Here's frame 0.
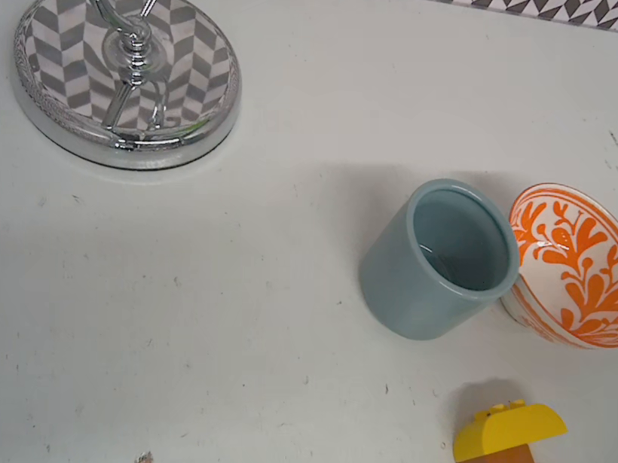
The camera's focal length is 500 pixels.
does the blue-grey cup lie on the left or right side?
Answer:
Right
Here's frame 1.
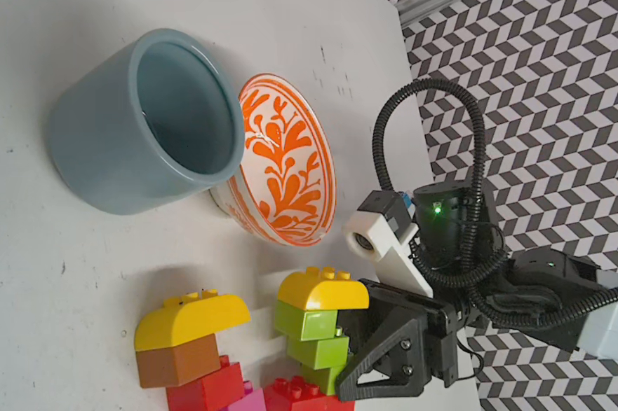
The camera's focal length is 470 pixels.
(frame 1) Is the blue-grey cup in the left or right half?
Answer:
Left
